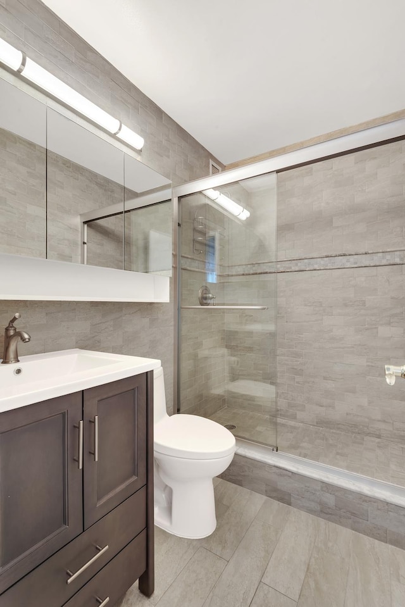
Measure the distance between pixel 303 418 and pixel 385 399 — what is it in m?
0.66

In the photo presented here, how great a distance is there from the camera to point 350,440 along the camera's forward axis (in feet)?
7.35

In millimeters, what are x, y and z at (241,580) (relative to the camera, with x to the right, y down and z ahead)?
(162, 1157, 1266)

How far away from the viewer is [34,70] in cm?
138

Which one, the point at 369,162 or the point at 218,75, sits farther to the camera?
the point at 369,162

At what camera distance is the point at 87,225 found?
143 centimetres

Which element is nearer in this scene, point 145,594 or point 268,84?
point 145,594

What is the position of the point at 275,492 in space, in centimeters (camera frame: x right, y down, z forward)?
(43, 111, 179)

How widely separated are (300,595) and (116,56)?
2.79 meters

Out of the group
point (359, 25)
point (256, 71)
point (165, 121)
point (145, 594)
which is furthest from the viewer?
point (165, 121)

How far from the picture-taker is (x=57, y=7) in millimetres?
1480

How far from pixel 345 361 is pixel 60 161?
242 cm

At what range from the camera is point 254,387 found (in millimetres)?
2094

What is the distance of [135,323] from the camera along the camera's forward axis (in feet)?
6.46

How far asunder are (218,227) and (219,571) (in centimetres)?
190

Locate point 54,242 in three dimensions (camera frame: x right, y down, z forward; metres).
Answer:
(-0.63, -0.26, 1.28)

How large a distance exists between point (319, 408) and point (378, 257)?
4.36ft

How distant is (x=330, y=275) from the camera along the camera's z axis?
258 centimetres

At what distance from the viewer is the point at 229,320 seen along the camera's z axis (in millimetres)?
2148

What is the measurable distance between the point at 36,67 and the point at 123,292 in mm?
1119

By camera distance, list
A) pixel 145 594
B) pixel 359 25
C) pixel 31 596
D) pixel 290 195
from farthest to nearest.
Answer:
pixel 290 195 → pixel 359 25 → pixel 145 594 → pixel 31 596

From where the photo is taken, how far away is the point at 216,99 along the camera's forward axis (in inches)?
82.4
